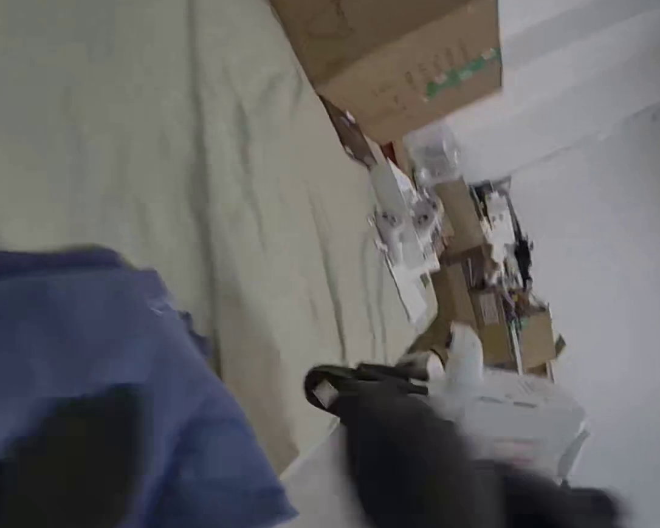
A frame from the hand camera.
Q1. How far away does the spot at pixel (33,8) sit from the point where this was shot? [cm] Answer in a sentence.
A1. In camera coordinates, the spot at pixel (33,8) has a depth of 15.5 centimeters.

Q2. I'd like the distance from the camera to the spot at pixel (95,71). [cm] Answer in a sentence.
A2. The camera is separated from the spot at pixel (95,71) by 20.9 centimeters.

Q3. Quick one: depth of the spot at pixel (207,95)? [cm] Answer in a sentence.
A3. The spot at pixel (207,95) is at a depth of 34.4 centimeters.

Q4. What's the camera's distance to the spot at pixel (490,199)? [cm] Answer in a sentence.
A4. The z-distance from the camera to the spot at pixel (490,199) is 239.3 centimeters.

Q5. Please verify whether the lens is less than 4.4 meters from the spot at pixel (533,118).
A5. yes

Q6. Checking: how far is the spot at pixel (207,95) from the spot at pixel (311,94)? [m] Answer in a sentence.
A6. The 3D distance between the spot at pixel (207,95) and the spot at pixel (311,94) comes to 0.399 meters.

